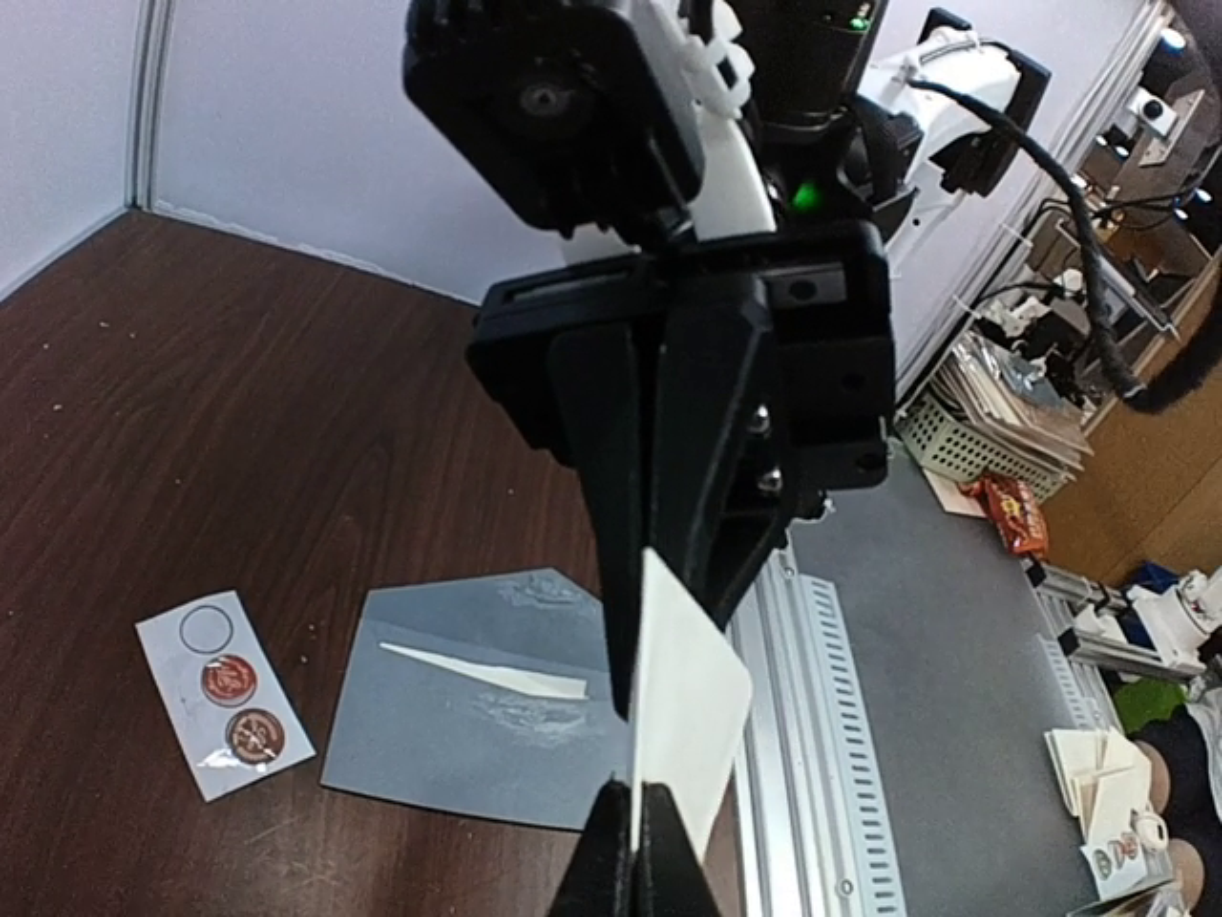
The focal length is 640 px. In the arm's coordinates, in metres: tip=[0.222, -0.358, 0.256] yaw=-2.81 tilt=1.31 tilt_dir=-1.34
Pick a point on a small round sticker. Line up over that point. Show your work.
Small round sticker: pixel (226, 679)
Where the gripper would land: below the image
Offset right in the image: about -0.146 m
Offset up in the image: about 0.114 m
Image right, in the arm's axes = (cos(yaw), sin(yaw)) = (cos(-2.81), sin(-2.81)) = (-0.946, -0.326)
Image up, in the arm's axes = (-sin(yaw), cos(yaw)) = (0.326, -0.946)
Move = offset right * image right + offset up * image up = -0.146 * (-0.946, -0.326) + 0.114 * (0.326, -0.946) = (0.175, -0.060) m
Target = tip + move = (0.222, -0.358) + (0.175, -0.060) = (0.397, -0.418) m
Length of the move = sqrt(0.175^2 + (-0.060)^2) = 0.185 m
Lined up already (within 0.02 m)? 0.185 >= 0.02, so no
